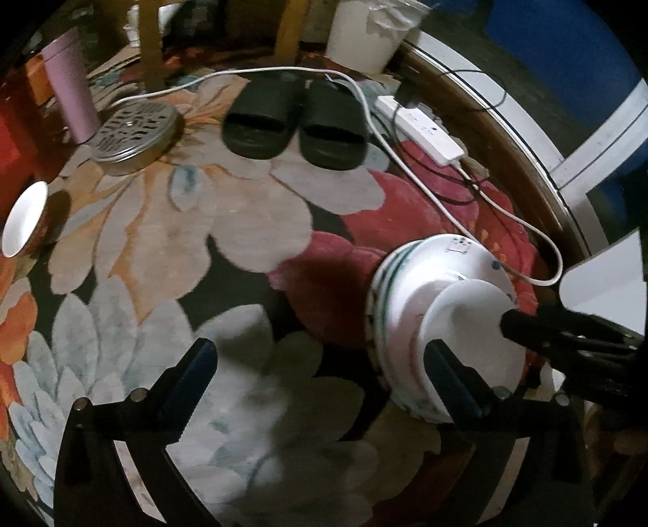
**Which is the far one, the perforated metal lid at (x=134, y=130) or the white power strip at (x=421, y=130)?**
white power strip

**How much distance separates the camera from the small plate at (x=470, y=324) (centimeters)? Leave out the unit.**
18.6

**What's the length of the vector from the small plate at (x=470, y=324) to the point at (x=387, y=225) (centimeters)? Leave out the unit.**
15.4

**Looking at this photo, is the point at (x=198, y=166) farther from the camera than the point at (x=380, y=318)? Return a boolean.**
True

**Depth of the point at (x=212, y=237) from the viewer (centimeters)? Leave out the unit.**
23.2

